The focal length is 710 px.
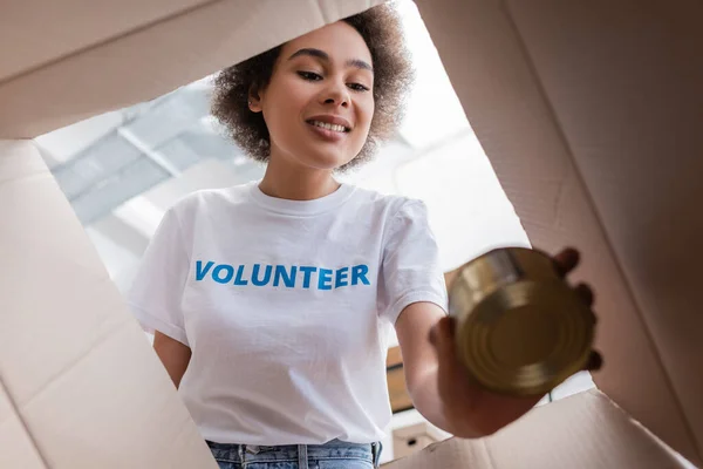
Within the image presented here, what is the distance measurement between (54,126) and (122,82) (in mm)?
98

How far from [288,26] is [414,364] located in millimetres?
374

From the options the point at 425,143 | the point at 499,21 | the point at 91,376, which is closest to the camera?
the point at 499,21

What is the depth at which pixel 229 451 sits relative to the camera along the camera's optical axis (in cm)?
79

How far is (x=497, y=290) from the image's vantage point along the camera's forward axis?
44 centimetres

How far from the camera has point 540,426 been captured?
0.72 meters

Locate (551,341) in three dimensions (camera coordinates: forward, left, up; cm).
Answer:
(45, -13, -7)

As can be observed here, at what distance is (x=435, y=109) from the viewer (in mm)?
2195

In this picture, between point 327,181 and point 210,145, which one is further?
point 210,145

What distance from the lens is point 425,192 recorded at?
7.41 ft

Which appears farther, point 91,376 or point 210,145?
point 210,145

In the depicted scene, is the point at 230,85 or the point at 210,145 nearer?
the point at 230,85

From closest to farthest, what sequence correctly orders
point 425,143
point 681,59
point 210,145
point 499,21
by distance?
point 681,59 < point 499,21 < point 210,145 < point 425,143

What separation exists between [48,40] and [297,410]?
47 cm

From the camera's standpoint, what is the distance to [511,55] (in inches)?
20.7

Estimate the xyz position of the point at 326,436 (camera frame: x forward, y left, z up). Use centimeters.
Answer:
(79, 3, -22)

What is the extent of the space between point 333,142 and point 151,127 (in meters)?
1.00

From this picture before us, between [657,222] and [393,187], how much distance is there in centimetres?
179

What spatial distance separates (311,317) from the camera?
0.82 meters

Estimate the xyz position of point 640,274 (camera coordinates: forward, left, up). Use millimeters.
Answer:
(514, -209, -29)

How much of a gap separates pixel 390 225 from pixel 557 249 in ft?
1.04

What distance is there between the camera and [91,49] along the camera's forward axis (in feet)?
1.79

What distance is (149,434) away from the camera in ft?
2.16
